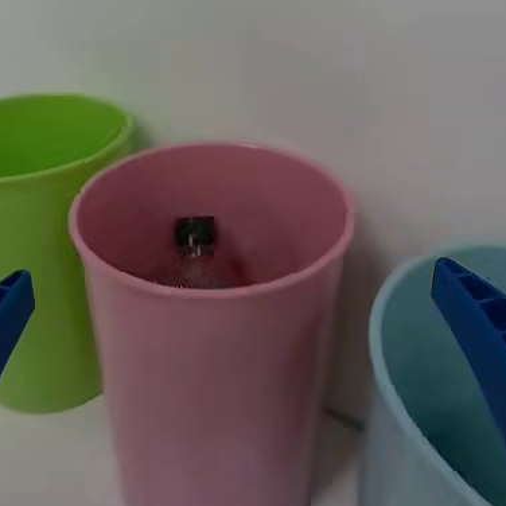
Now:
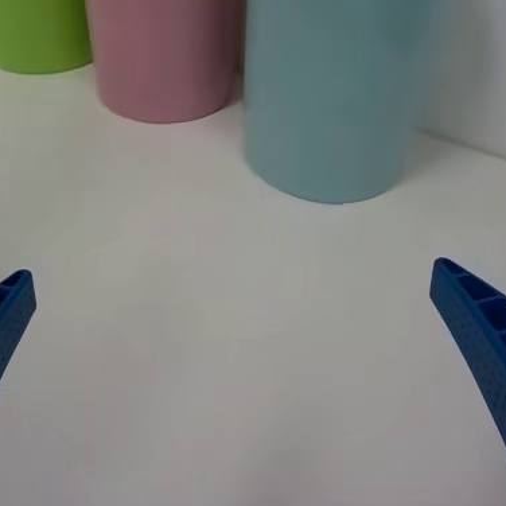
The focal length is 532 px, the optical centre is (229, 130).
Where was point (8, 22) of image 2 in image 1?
hidden
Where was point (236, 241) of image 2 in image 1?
out of view
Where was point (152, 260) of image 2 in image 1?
out of view
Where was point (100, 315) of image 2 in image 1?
out of view
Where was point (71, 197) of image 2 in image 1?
out of view
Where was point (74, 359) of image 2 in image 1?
out of view
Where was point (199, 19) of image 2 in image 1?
[273, 434]
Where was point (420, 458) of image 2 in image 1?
out of view
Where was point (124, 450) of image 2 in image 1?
out of view
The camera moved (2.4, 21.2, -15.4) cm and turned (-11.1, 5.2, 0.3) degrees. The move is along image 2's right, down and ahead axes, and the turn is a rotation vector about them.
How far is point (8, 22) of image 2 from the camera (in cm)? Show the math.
In image 1: hidden, so can't triangulate
Estimated depth ≈ 56.8 cm
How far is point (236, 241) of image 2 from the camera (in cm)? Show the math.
In image 1: out of view, so can't triangulate
Estimated depth ≈ 40.3 cm
